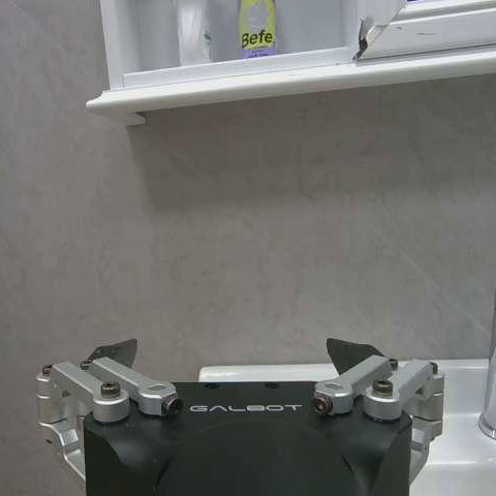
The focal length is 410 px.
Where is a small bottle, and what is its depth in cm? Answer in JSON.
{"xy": [258, 31], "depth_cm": 46.3}
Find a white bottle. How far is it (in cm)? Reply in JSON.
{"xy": [194, 36], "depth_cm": 47.1}
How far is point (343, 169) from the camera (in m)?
0.544
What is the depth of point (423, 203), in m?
0.538
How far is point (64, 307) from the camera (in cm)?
63.7
